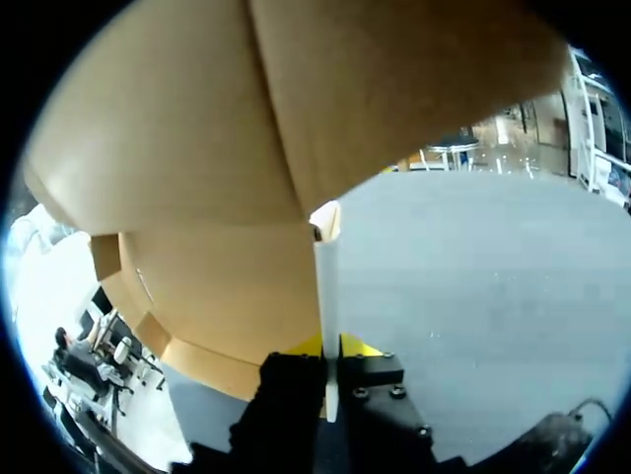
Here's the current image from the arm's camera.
Which is farther from the spot the photo was taken from, the point at [404, 264] or the point at [227, 381]?
Answer:
The point at [404, 264].
Depth to the point at [392, 346], please.
Answer:
6.4 inches.
The point at [466, 218]: less than 20 inches from camera?
Answer:
Yes.
